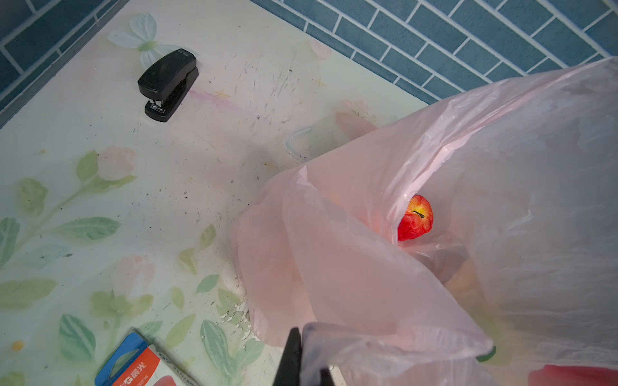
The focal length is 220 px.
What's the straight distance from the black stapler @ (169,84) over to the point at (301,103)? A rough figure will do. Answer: 22 cm
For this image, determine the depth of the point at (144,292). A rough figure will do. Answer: 24 cm
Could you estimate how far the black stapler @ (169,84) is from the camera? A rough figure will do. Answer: 28 cm
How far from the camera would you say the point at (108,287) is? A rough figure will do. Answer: 23 cm
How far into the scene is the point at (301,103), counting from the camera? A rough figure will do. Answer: 41 cm
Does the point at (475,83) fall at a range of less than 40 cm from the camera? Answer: No
